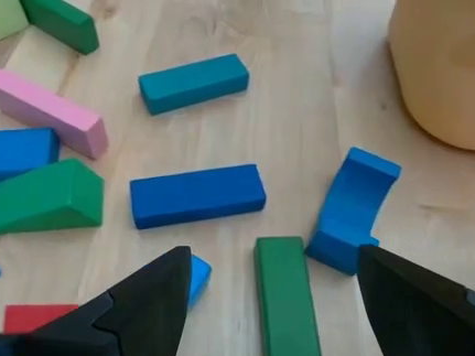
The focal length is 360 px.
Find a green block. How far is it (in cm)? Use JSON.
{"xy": [289, 325], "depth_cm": 16.0}
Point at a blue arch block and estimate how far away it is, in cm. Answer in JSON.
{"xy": [367, 174], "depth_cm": 19.6}
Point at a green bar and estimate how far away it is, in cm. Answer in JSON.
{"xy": [54, 15], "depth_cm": 24.5}
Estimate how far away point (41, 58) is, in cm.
25.1
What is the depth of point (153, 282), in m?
0.080
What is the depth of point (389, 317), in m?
0.088
